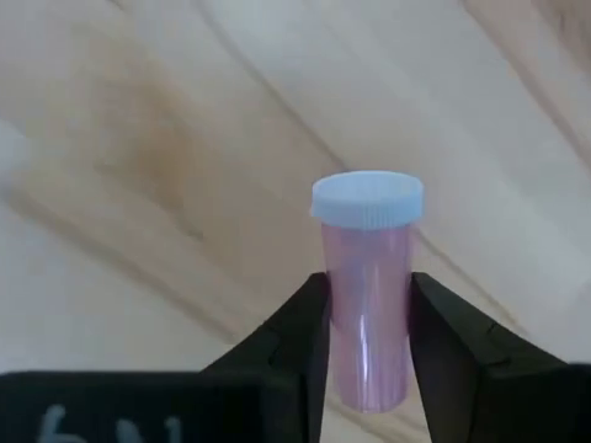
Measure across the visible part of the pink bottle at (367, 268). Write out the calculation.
Actual size ≈ 6.5 cm
Edges: (367, 171), (367, 411)
Size in pixels = 411 - 171 = 240 px
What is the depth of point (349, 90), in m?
0.123
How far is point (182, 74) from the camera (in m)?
0.114
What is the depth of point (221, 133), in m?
0.120
